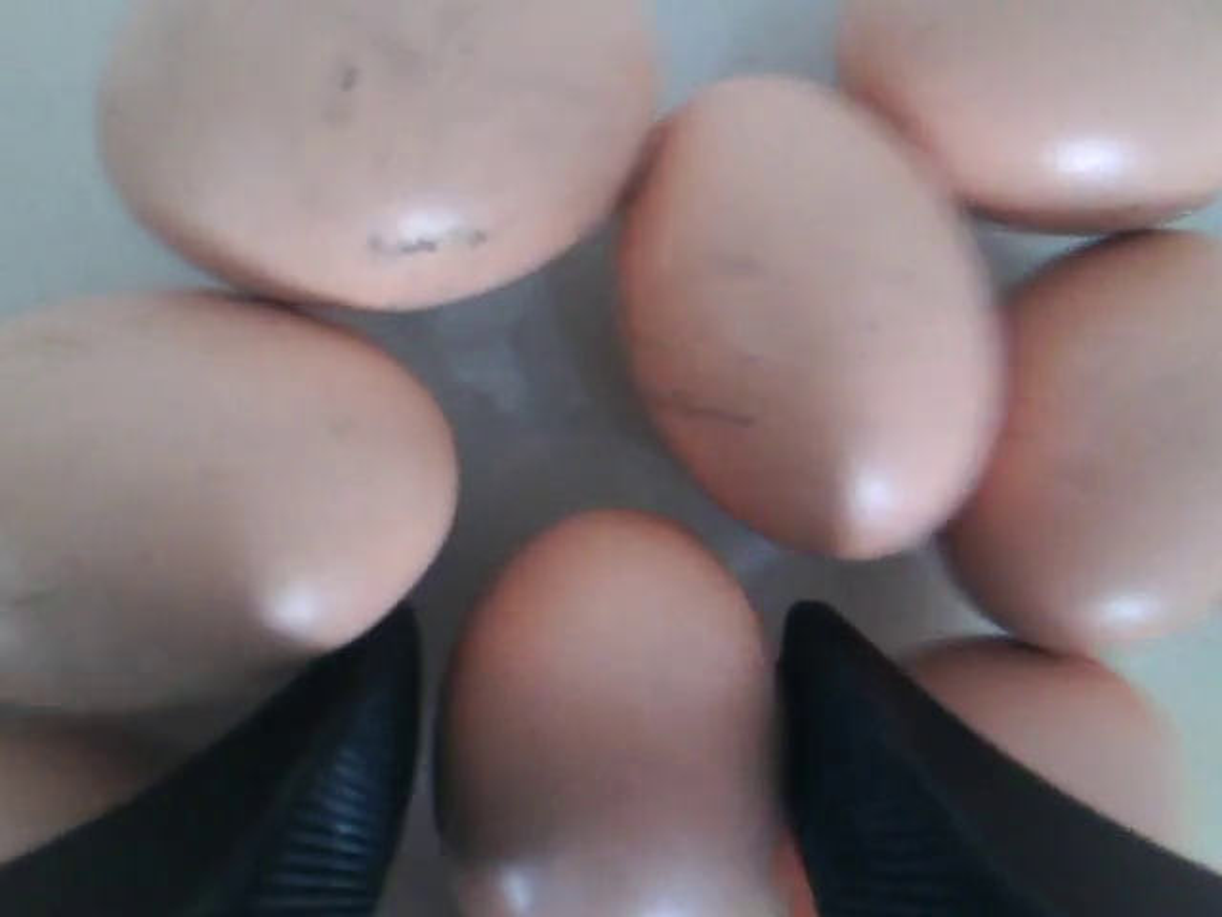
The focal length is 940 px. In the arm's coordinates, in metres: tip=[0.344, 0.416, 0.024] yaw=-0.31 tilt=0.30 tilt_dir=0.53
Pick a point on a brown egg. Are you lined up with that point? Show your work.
Brown egg: pixel (812, 339)
Going straight down, the gripper lands at: (603, 668)
Error right in the image ≈ 0.014 m
Error up in the image ≈ 0.043 m
Image right, in the arm's axes = (cos(yaw), sin(yaw)) = (cos(-0.31), sin(-0.31)) = (0.952, -0.305)
Image up, in the arm's axes = (-sin(yaw), cos(yaw)) = (0.305, 0.952)
Move = error right · image right + error up · image up = 0.014 · (0.952, -0.305) + 0.043 · (0.305, 0.952) = (0.026, 0.037) m
Target = tip + move = (0.344, 0.416) + (0.026, 0.037) = (0.370, 0.453) m
Length of the move = √(0.026² + 0.037²) = 0.045 m
Lined up (within 0.02 m)? 0.045 ≥ 0.02, so no
